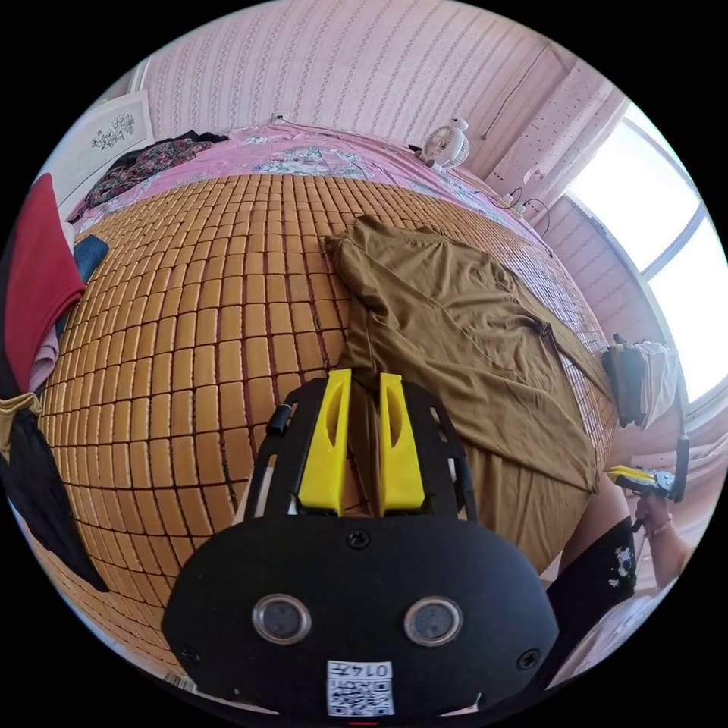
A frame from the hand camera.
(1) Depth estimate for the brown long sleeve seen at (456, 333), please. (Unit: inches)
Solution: 9.0in
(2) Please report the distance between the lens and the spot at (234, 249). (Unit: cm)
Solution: 18.6cm
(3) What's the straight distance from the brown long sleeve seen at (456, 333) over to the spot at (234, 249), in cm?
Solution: 26.6cm
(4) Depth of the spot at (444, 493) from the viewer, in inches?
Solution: 2.4in
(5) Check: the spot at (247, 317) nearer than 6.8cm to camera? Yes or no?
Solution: no
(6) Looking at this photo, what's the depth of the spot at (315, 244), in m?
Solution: 0.225m
